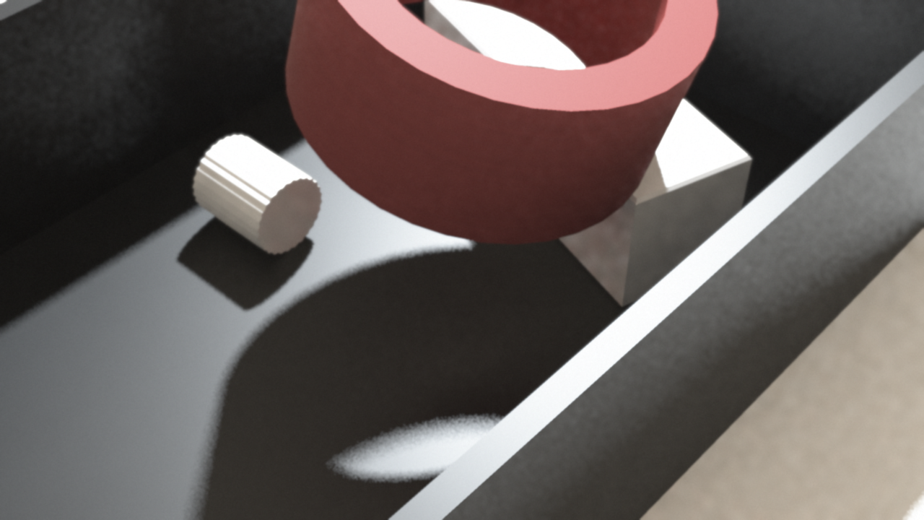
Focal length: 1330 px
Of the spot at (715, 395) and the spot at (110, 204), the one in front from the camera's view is the spot at (715, 395).
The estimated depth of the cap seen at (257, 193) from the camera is 37.7 centimetres.
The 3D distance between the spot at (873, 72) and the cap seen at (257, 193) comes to 18.7 centimetres.
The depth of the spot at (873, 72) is 39.9 centimetres.
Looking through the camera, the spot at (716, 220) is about 37.4 centimetres away.
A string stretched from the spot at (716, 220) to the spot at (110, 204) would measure 18.2 centimetres.
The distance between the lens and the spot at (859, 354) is 36.9 centimetres.
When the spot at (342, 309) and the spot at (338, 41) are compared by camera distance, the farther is the spot at (342, 309).
